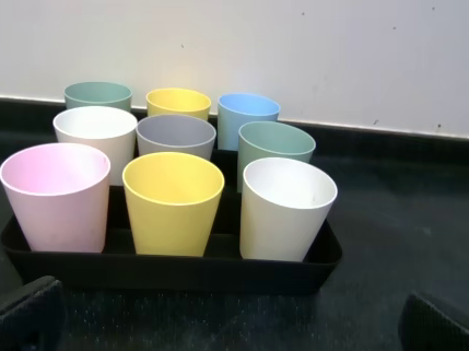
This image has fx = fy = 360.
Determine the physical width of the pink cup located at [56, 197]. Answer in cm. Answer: It's about 6.7 cm across.
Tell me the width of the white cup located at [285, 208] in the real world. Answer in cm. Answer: Around 6.2 cm, I'd say.
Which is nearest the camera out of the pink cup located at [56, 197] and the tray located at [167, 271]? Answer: It's the pink cup.
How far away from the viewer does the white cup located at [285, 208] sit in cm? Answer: It's about 24.4 cm away.
